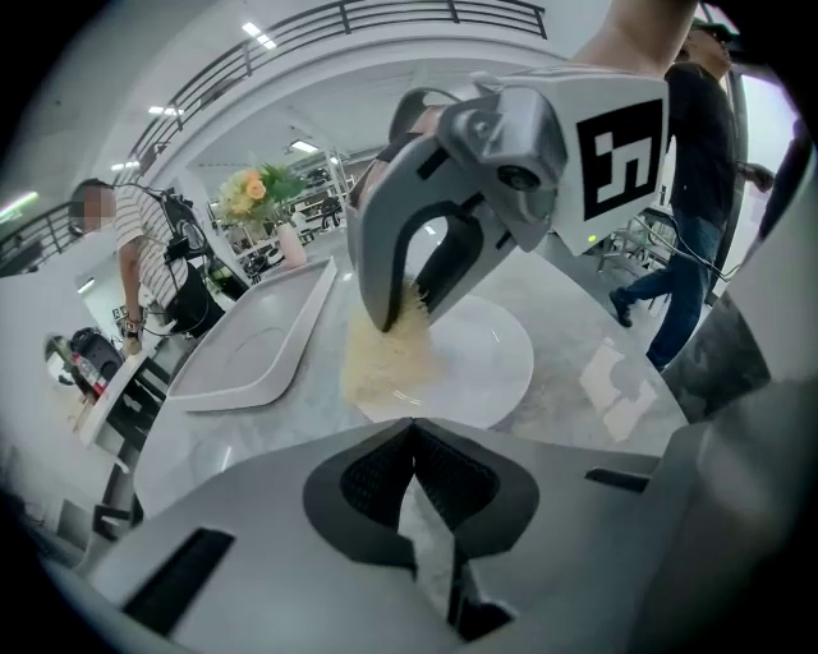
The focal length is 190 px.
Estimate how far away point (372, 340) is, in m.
0.135
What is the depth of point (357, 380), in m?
0.129
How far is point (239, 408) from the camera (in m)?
0.155
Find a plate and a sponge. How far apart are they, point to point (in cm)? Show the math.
Plate: at (483, 348), depth ≈ 15.1 cm
Sponge: at (399, 359), depth ≈ 12.9 cm
Gap across the image ≈ 6.7 cm
Depth gap = 15.1 - 12.9 = 2.2 cm
Straight-line distance = √(gap across the image² + depth gap²) = √(6.7² + 2.2²) = 7.1 cm
